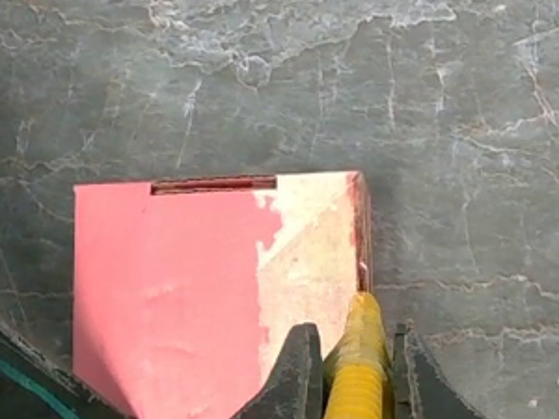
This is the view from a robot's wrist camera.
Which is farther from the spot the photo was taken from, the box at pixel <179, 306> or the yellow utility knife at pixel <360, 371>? The box.
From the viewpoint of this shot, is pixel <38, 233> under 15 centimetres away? No.
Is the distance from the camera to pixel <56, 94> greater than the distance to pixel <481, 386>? Yes.
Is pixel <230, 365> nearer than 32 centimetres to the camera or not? Yes.
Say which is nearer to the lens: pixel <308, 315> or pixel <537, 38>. Pixel <308, 315>.
